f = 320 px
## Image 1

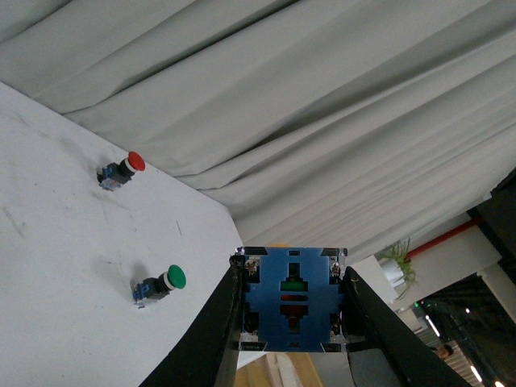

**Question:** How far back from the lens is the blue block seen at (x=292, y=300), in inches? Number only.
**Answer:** 3.6

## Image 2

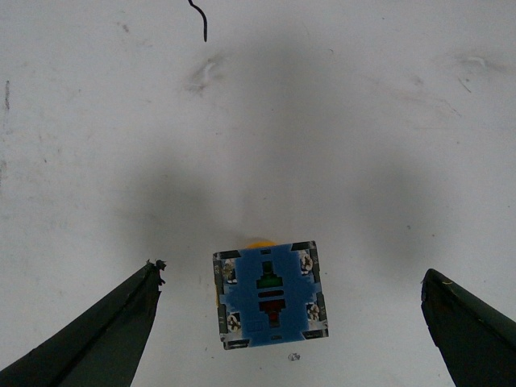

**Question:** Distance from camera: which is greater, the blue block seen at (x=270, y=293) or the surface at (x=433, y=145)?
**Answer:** surface at (x=433, y=145)

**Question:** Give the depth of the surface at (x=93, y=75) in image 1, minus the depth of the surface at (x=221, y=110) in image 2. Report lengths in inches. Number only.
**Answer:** 11.2

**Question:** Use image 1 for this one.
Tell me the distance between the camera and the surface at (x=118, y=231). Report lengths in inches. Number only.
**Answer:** 20.6

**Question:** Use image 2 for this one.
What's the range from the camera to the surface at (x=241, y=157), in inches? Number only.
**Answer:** 7.4

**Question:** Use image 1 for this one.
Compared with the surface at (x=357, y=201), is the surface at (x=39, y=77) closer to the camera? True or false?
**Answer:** True

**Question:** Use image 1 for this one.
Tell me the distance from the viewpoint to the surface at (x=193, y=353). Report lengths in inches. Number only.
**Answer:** 2.5

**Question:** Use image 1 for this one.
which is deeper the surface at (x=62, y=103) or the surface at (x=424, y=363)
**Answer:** surface at (x=62, y=103)

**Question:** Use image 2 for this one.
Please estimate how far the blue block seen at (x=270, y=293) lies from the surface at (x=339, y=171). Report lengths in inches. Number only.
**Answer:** 4.2

